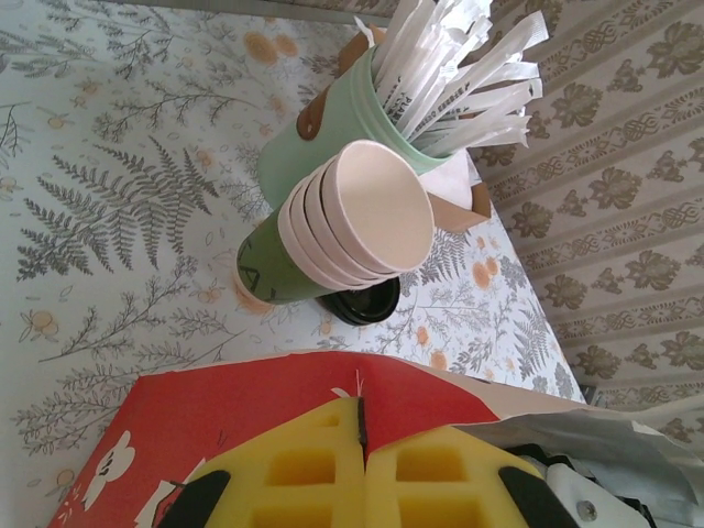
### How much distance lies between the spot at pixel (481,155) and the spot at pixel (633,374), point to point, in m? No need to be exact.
Approximately 0.46 metres.

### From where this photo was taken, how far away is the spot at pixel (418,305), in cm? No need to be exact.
Close to 51 centimetres.

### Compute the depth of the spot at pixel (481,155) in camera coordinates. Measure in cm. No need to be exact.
Approximately 77 centimetres.

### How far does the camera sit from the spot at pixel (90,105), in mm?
That's 320 millimetres.

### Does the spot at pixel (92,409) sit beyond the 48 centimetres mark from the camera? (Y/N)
N.

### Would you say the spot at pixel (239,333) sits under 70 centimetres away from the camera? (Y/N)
Y.

